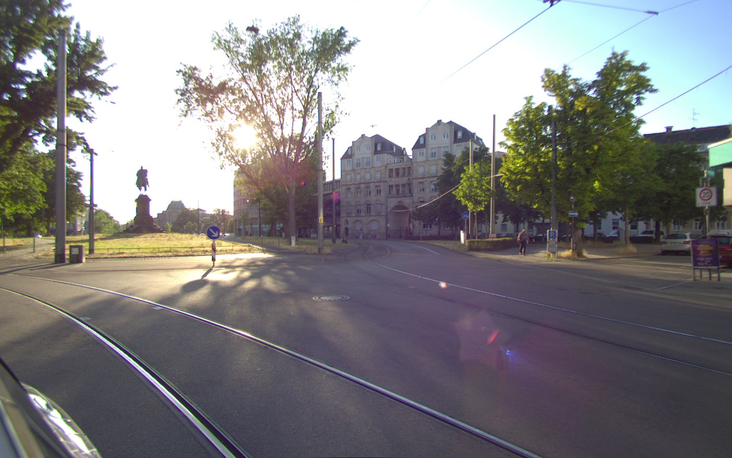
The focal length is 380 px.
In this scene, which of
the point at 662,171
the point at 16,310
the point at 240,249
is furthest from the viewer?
the point at 662,171

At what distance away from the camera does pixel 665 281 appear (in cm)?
1126

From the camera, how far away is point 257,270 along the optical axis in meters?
14.2

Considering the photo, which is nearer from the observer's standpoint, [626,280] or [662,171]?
[626,280]

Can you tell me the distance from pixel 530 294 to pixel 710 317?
3.09 metres

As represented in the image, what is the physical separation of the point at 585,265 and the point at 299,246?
22.9m

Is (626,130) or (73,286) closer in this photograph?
(73,286)

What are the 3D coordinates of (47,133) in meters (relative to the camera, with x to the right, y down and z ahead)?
(-21.64, -6.31, 26.27)

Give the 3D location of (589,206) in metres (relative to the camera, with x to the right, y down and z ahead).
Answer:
(13.48, -1.20, 22.38)

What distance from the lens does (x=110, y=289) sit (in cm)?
980

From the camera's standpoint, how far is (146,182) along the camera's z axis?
61451 mm

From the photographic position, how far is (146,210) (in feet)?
197

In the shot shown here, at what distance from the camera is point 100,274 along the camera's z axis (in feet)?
42.7

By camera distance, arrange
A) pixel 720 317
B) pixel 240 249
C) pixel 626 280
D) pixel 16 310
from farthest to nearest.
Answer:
pixel 240 249, pixel 626 280, pixel 16 310, pixel 720 317

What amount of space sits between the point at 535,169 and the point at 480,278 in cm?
1520

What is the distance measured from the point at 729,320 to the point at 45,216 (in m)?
86.2

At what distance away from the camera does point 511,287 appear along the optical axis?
31.8ft

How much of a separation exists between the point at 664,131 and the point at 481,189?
2188 inches

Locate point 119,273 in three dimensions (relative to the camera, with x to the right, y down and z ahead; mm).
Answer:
(-8441, 1571, 13310)

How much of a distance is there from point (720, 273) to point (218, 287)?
15.4m

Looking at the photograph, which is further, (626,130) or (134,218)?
(134,218)

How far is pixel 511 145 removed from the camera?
1033 inches

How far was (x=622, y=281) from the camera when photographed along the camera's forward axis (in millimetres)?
11427
